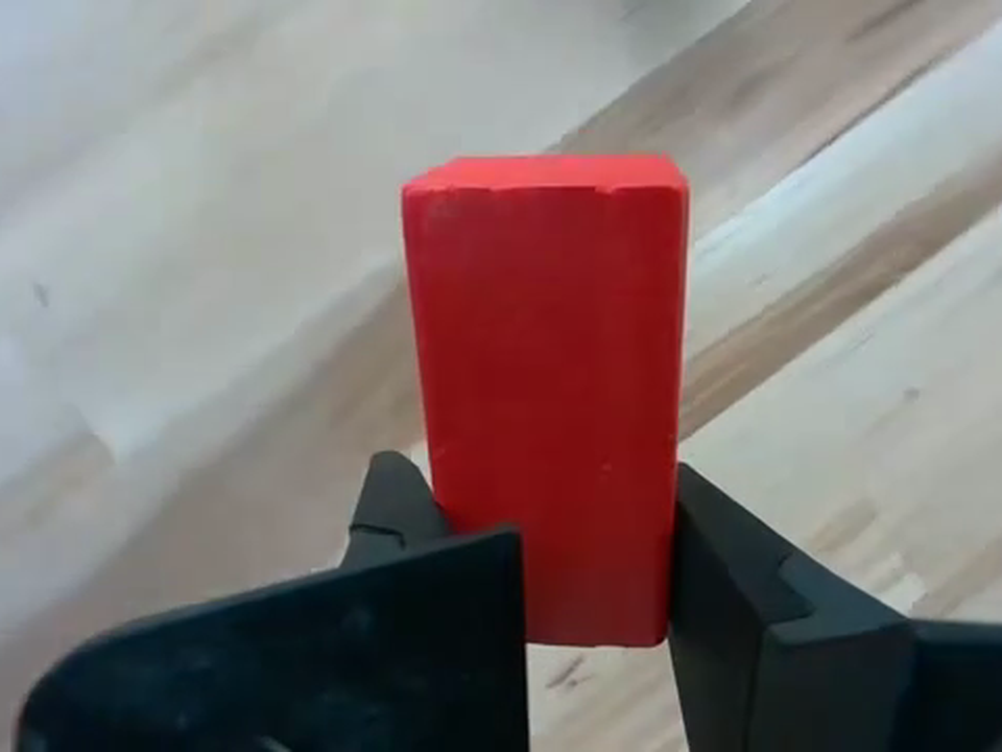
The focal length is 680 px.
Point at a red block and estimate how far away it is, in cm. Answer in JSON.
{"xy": [545, 237], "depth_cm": 6.9}
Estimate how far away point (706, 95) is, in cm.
18.5
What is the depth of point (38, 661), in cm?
18.4
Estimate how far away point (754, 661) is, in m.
0.062
